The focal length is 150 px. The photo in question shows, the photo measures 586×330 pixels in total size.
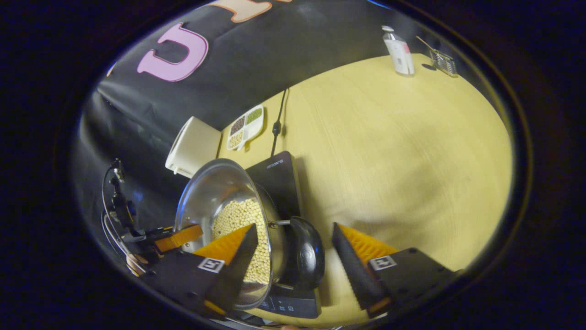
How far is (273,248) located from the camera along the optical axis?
0.119m

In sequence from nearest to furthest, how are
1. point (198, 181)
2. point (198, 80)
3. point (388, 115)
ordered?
point (388, 115)
point (198, 181)
point (198, 80)

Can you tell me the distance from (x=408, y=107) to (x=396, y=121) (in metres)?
0.060

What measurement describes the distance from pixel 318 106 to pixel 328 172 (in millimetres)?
200

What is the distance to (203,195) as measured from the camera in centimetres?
26.9

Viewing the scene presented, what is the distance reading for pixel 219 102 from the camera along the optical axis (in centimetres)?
42.9

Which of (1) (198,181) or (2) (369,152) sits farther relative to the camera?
(1) (198,181)

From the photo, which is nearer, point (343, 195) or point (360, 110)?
point (343, 195)

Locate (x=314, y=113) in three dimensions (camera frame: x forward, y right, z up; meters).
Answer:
(0.324, 0.050, 0.149)

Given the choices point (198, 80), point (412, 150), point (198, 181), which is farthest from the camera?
point (198, 80)

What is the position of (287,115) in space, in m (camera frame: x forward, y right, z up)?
(0.377, -0.017, 0.165)

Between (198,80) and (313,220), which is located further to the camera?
(198,80)

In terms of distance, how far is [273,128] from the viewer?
330 millimetres

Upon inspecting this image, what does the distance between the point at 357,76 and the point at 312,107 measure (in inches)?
7.34

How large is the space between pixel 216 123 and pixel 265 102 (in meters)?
0.230

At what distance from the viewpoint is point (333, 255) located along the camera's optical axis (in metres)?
0.176

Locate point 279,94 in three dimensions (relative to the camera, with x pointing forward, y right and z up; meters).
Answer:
(0.459, -0.049, 0.300)

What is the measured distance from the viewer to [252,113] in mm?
454

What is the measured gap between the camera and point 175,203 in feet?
1.912

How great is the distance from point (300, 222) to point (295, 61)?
1.566ft

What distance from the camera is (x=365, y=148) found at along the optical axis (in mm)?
223

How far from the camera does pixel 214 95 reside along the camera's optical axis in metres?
0.394

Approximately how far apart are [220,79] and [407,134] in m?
0.526
